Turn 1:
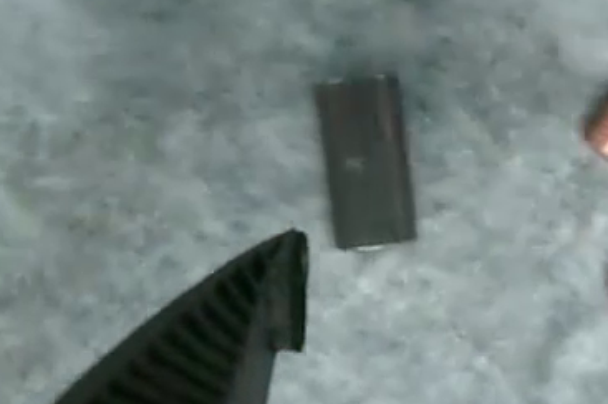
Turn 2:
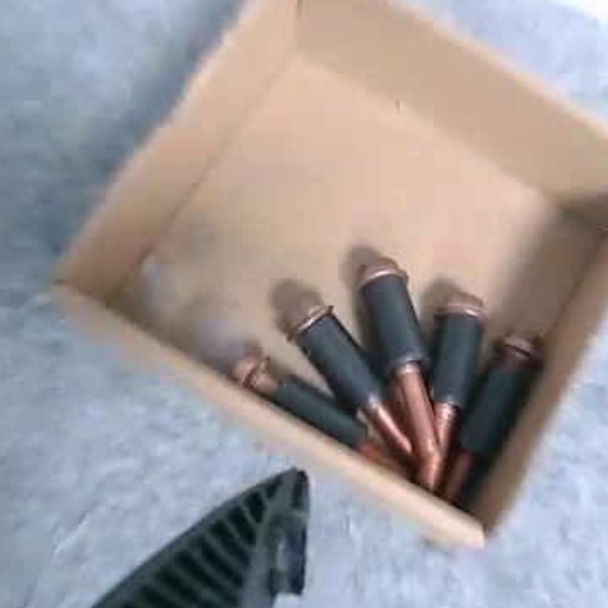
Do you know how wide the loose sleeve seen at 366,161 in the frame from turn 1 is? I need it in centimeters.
Around 1.6 cm across.
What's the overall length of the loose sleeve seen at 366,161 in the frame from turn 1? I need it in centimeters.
My estimate is 3.3 cm.
